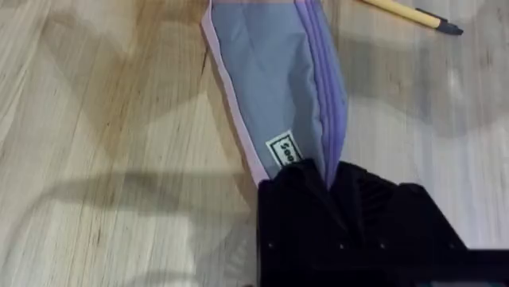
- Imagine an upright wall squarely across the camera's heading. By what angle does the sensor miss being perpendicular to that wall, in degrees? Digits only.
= 18
